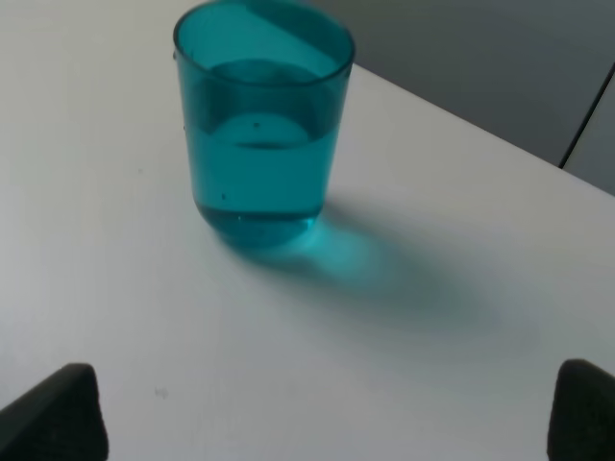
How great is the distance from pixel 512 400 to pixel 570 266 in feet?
0.300

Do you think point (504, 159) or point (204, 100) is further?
point (504, 159)

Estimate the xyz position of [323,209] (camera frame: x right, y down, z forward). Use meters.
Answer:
(0.007, -0.012, 0.322)

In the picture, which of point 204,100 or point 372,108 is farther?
point 372,108

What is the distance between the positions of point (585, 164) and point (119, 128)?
0.368m

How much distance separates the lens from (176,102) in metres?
0.368

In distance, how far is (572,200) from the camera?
345mm

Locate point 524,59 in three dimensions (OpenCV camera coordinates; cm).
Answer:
(17.0, -13.7, 46.8)

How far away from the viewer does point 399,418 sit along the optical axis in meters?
0.248

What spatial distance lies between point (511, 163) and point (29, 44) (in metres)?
0.322

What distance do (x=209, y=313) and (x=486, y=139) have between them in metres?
0.211

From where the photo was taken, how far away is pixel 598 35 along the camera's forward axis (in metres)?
0.426

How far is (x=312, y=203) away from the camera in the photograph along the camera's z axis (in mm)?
279

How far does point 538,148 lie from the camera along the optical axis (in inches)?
20.07

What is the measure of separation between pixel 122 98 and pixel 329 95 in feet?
0.618

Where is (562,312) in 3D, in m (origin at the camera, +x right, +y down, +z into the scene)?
(0.125, 0.040, 0.292)

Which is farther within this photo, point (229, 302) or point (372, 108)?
point (372, 108)

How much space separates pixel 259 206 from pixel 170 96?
0.141 meters

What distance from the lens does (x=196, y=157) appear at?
263mm

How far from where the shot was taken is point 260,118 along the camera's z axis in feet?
0.741

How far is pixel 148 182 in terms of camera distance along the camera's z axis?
1.059 feet
